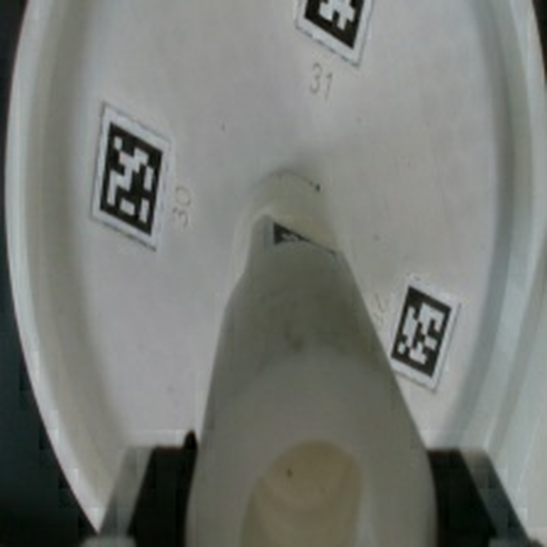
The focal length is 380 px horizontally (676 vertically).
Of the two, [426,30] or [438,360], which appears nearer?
[426,30]

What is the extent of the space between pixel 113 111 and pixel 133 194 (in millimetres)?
18

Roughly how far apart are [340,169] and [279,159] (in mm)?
24

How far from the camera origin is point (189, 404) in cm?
16.7

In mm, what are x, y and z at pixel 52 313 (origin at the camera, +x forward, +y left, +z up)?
(148, 86, -10)

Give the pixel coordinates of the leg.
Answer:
(306, 367)

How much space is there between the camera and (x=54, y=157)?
14.2cm

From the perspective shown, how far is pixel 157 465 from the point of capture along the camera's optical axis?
79 mm

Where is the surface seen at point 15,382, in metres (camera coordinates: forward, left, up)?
(0.166, 0.112, -0.027)

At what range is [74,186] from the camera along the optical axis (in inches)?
5.76

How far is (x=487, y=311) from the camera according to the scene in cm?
16.3

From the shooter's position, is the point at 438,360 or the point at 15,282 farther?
the point at 438,360

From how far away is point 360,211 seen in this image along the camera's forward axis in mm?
155

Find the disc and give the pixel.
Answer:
[220, 123]

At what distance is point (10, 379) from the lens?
0.544 ft

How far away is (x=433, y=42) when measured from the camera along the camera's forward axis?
0.144 metres

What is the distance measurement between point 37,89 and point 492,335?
18.2 centimetres

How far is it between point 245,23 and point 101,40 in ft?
0.168
